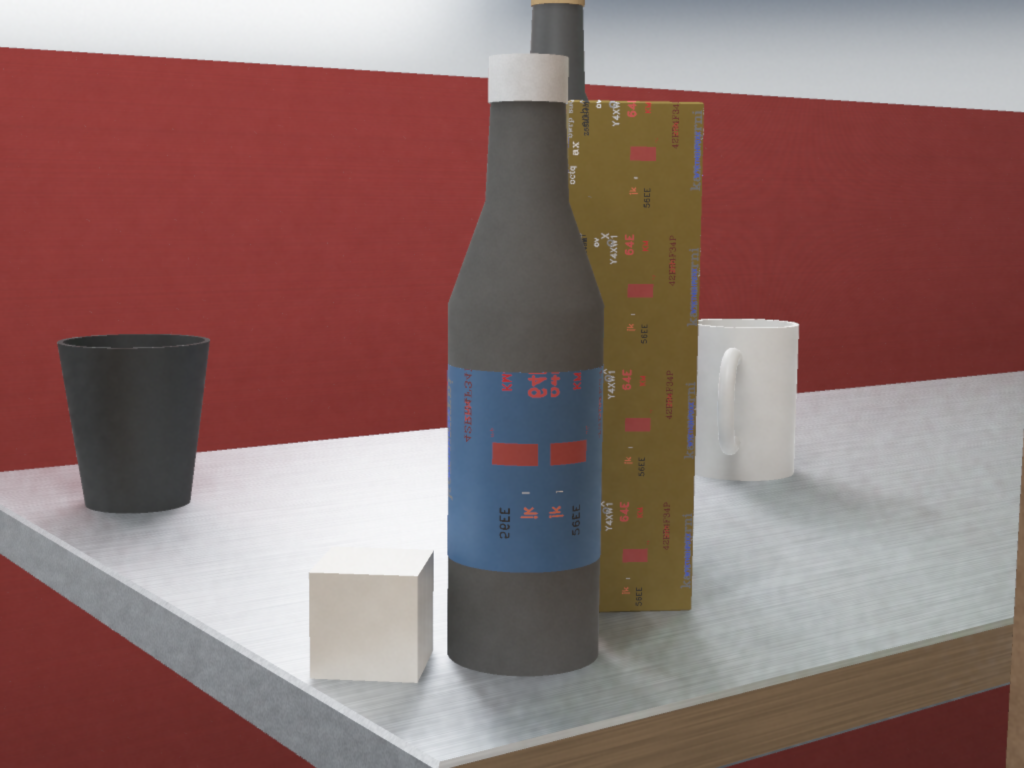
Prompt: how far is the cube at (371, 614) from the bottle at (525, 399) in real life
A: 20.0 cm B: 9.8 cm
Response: B

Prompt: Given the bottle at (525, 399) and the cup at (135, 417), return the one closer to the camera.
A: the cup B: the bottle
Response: B

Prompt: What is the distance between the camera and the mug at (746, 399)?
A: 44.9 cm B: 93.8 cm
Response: B

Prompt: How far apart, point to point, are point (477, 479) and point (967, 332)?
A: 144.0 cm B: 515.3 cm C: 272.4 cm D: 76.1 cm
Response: A

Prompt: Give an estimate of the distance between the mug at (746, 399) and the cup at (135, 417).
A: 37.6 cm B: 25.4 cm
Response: A

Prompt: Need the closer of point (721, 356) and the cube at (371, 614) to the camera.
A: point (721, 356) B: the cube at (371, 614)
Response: B

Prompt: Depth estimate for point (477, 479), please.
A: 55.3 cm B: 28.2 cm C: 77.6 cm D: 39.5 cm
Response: A

